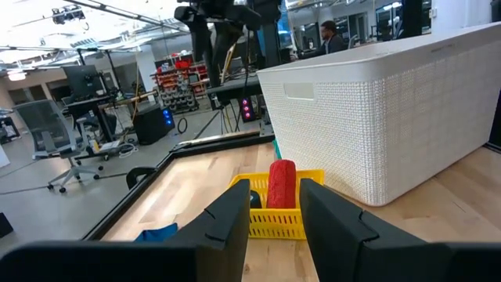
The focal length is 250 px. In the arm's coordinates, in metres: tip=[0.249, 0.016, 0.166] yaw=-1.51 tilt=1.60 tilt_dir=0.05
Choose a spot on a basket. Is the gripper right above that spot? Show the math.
Basket: pixel (273, 219)
Going straight down, the gripper lands: below the picture
Offset right in the picture ~ -0.014 m
Offset up in the picture ~ 0.197 m
Picture right, in the arm's axes = (cos(yaw), sin(yaw)) = (cos(-1.51), sin(-1.51)) = (0.061, -0.998)
Picture up, in the arm's axes = (-sin(yaw), cos(yaw)) = (0.998, 0.061)
Move = offset right * picture right + offset up * picture up = -0.014 * (0.061, -0.998) + 0.197 * (0.998, 0.061) = (0.196, 0.026) m
Target = tip + move = (0.249, 0.016) + (0.196, 0.026) = (0.445, 0.042) m
Length of the move = sqrt(0.196**2 + 0.026**2) = 0.198 m
Lined up (within 0.02 m)? 0.198 >= 0.02, so no
